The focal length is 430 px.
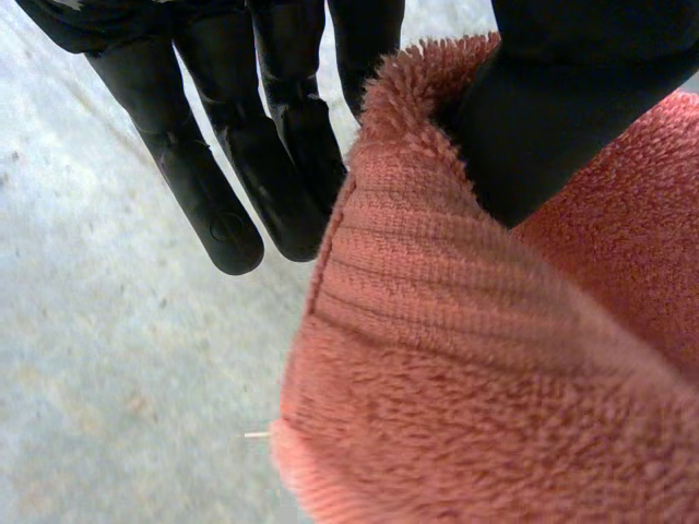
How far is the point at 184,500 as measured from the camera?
561 mm

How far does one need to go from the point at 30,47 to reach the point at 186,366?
1.833 ft

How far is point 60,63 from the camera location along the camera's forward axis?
672 mm

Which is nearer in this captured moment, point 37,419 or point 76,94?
point 37,419

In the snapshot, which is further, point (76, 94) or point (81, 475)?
point (76, 94)

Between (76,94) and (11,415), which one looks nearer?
(11,415)

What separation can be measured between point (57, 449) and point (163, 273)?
259 mm

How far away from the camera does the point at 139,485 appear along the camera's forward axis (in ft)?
1.813

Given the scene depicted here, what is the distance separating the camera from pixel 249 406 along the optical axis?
24.12 inches

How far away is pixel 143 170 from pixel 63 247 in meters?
0.160

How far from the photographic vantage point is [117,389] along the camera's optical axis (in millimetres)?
575

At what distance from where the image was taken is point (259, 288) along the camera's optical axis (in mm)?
661

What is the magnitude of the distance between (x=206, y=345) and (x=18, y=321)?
24.4 centimetres

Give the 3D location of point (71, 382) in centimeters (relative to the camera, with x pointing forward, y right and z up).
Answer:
(56.3, -37.0, -15.5)

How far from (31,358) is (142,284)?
163mm

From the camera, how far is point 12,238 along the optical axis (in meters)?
0.589

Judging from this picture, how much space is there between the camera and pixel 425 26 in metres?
0.896

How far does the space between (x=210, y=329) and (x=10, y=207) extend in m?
0.326

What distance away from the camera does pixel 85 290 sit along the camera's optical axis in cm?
59.6

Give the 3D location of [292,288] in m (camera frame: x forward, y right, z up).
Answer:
(0.675, -0.092, -0.036)

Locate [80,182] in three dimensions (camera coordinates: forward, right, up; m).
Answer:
(0.633, -0.402, 0.123)
